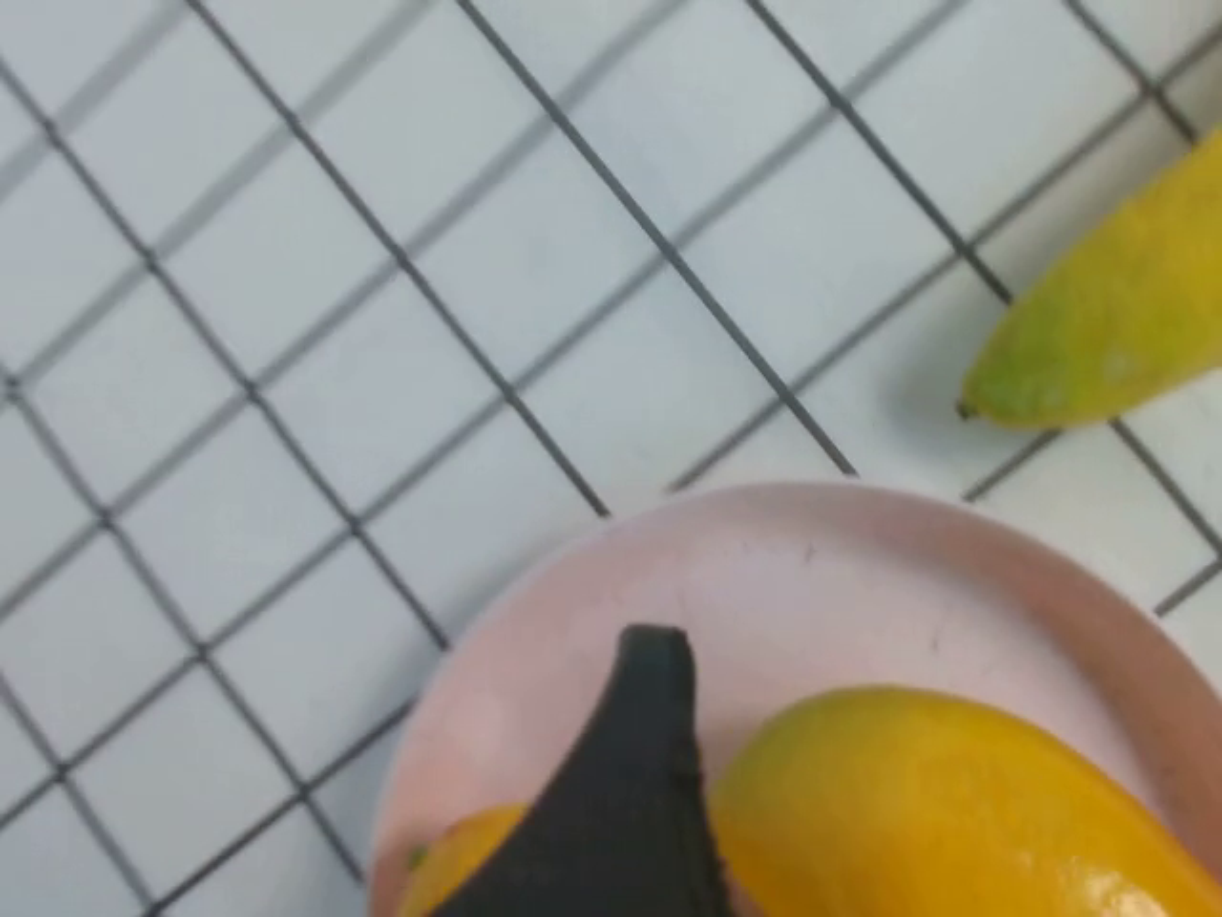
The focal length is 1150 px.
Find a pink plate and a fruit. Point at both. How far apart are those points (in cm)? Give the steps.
Pink plate: pixel (804, 591), depth ~ 25.0 cm
Fruit: pixel (1117, 325), depth ~ 20.7 cm
Gap across the image ~ 7.1 cm
Depth gap = 25.0 - 20.7 = 4.3 cm
Straight-line distance = sqrt(gap across the image**2 + depth gap**2) = sqrt(7.1**2 + 4.3**2) = 8.3 cm
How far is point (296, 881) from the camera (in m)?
0.27
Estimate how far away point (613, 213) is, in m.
0.26
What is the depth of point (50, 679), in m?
0.29
